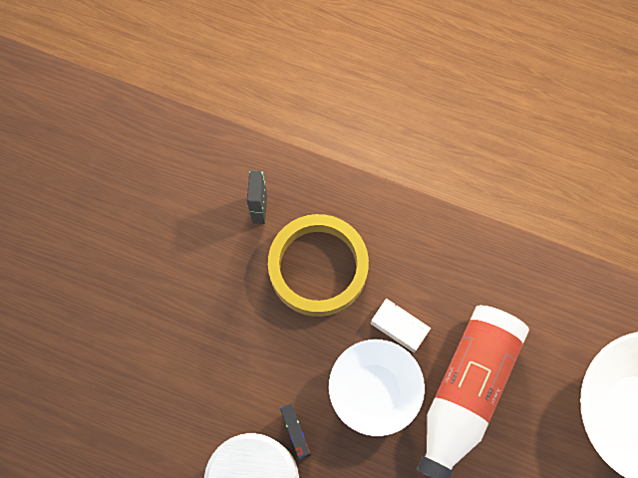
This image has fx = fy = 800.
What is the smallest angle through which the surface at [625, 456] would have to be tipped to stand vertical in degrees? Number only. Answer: 39
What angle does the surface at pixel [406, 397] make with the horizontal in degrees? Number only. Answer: 50
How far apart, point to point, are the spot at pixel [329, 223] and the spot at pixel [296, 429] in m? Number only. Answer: 0.209
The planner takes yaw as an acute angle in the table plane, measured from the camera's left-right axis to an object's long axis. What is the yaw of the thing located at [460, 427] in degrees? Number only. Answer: 63
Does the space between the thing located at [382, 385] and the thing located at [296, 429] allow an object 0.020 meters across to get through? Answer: yes
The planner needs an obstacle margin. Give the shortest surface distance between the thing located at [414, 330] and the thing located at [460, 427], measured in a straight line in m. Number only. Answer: 0.031
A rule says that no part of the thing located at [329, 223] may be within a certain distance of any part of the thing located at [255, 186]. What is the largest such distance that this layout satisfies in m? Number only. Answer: 0.022
